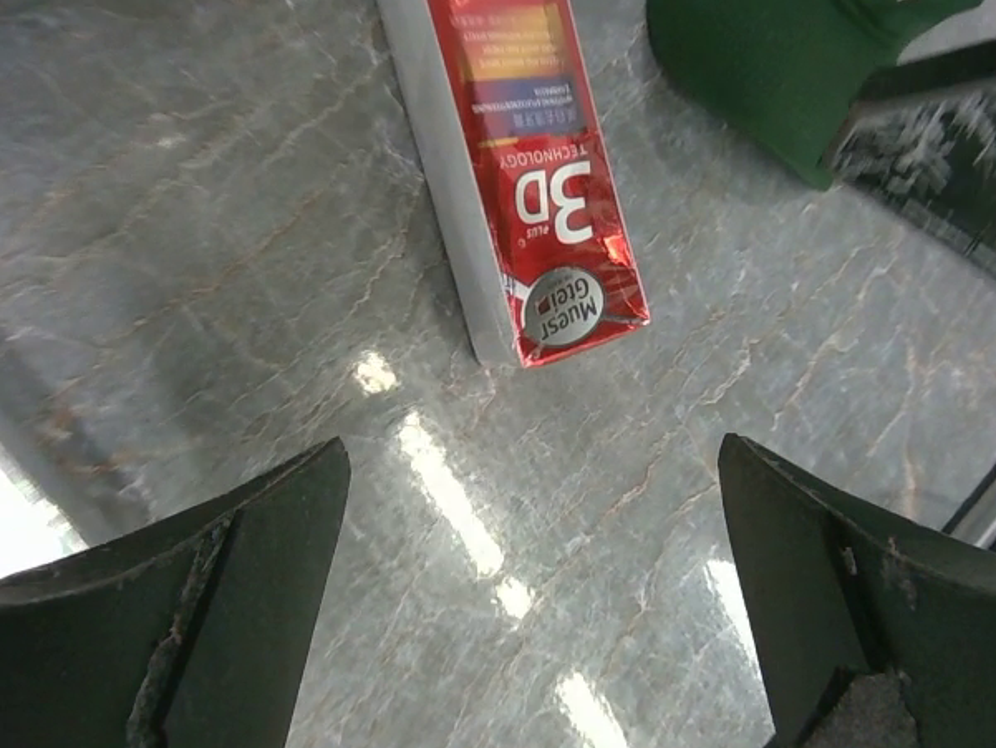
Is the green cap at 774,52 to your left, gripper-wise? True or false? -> False
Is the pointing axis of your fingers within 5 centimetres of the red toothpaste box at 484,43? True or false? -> True
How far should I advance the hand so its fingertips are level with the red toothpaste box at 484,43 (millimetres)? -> Approx. 135 millimetres
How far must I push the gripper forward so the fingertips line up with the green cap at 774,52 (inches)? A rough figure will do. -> Approx. 8 inches
